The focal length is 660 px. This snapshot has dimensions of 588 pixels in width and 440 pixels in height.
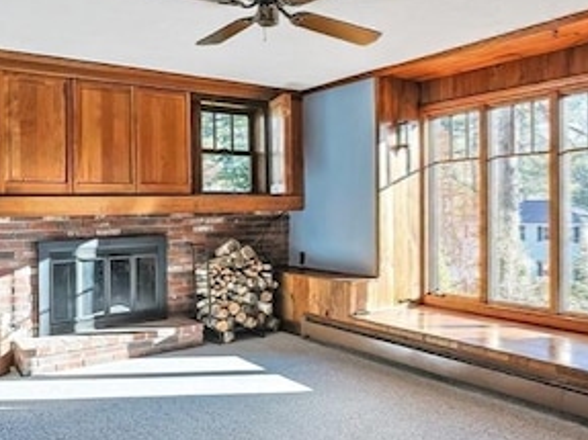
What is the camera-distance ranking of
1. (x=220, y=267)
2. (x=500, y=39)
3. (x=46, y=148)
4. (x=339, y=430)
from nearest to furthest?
(x=339, y=430) → (x=500, y=39) → (x=46, y=148) → (x=220, y=267)

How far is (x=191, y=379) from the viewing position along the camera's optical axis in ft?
15.6

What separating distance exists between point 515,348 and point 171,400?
2.20 m

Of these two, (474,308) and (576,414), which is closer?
(576,414)

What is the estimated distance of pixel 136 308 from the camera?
5946 millimetres

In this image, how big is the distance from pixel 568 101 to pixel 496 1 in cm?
127

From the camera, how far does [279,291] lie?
646cm

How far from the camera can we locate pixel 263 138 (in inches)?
256

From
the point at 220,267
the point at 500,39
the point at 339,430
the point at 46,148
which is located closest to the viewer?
the point at 339,430

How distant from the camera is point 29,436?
3.72 m

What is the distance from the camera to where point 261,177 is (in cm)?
647

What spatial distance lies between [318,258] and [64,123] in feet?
8.33

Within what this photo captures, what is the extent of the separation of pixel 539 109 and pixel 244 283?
303cm

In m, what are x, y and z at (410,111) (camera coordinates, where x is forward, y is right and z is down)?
(5.71, 1.04, -0.96)

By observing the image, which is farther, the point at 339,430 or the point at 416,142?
the point at 416,142

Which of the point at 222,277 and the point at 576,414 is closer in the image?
the point at 576,414

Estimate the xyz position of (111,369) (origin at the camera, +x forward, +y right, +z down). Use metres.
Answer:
(5.17, -1.36, 1.13)

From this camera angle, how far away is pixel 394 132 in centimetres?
563

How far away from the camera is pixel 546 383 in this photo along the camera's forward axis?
150 inches

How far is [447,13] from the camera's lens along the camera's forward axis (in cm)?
385

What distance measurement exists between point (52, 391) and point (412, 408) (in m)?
2.41

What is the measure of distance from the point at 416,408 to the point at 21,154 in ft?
11.1

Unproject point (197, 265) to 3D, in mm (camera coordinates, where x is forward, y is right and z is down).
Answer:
(6294, -877, 420)
